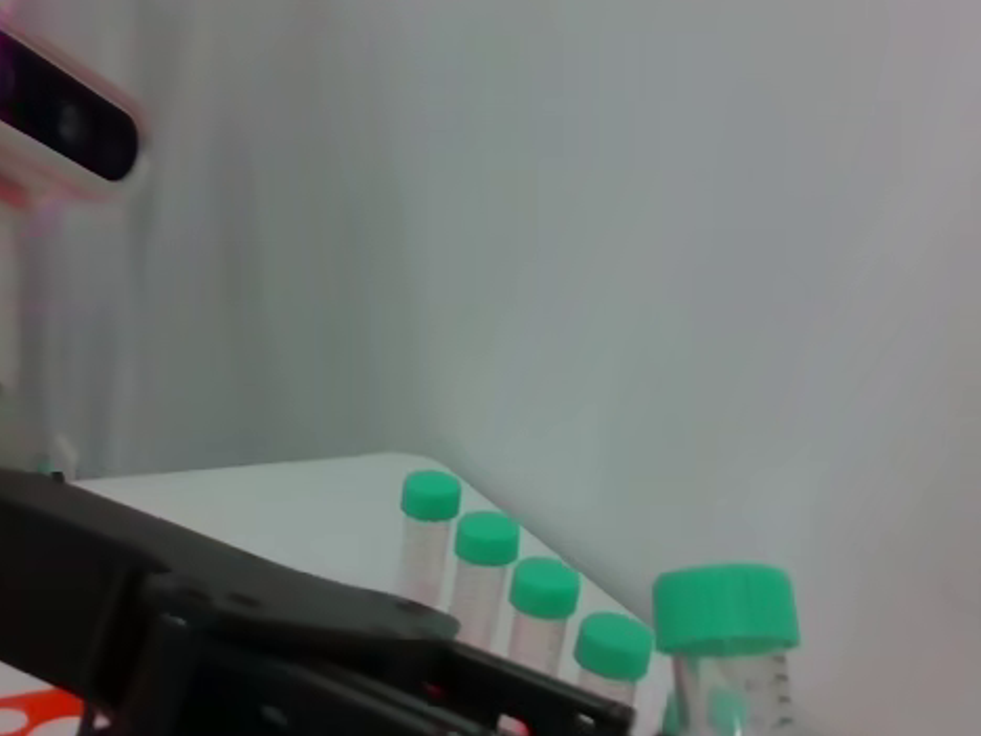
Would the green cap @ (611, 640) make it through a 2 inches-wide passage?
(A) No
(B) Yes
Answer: B
